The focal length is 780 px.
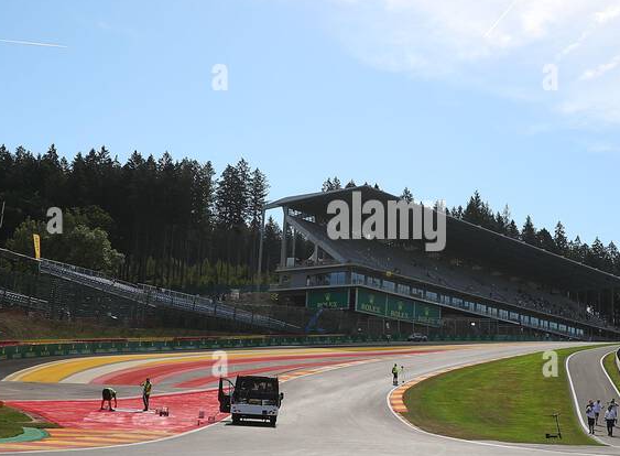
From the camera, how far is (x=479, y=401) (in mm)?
48235

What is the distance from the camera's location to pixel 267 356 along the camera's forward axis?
67834 millimetres

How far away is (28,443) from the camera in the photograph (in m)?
16.2

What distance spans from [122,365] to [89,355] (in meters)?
4.60

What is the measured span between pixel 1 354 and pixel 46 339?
14953mm

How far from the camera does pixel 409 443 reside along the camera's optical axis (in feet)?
69.1

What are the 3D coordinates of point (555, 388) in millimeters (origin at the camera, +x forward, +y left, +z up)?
(53169, -17266, -11301)

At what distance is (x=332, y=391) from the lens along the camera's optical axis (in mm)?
49753

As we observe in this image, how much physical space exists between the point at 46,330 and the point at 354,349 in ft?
93.8

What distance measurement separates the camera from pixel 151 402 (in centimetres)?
4091

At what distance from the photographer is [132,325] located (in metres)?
80.2

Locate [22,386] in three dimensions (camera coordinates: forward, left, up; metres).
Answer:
(43.87, 15.47, -8.68)

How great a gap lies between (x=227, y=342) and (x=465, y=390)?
29.3 metres

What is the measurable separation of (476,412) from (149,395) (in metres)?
18.5

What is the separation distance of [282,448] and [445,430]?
73.7 ft

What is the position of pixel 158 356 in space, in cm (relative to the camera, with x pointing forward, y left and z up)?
(6445, 1214, -1051)

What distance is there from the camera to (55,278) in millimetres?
77536

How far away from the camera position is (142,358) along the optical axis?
62.3 m
